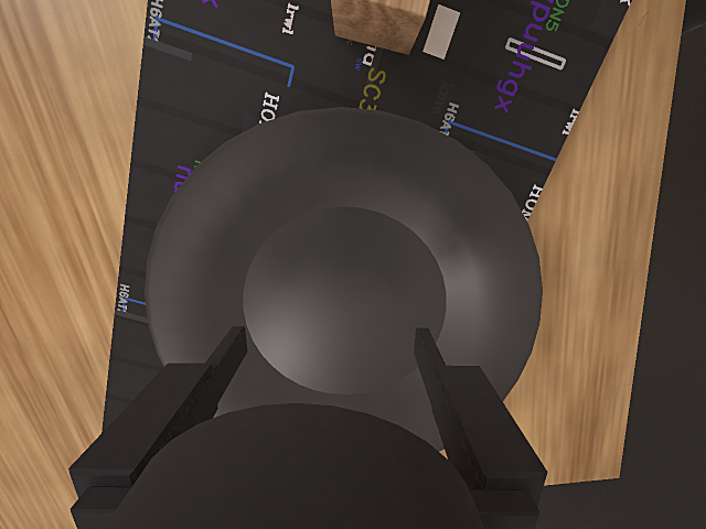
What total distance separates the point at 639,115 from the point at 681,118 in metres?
1.357

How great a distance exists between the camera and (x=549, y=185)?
7.04 inches

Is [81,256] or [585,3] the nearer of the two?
[585,3]

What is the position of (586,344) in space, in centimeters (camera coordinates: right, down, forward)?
(16.1, 5.5, 20.8)

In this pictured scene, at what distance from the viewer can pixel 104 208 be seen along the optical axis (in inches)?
7.19

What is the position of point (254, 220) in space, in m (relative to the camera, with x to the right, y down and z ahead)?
(-0.057, -0.025, 0.173)

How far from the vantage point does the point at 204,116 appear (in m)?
0.166

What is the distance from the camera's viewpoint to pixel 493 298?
18.0cm

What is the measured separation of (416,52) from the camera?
0.158 meters

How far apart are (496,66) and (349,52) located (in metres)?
0.079

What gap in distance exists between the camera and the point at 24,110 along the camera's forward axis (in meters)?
0.168

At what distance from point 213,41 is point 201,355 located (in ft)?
0.584

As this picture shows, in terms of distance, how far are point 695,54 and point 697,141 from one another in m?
0.279

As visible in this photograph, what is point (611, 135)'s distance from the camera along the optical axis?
6.74 inches

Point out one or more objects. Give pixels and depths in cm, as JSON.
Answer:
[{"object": "plate", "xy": [344, 265], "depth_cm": 18.5}]

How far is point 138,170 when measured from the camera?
17.4 centimetres

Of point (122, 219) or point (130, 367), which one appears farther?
point (130, 367)

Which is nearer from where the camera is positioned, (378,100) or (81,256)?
(378,100)
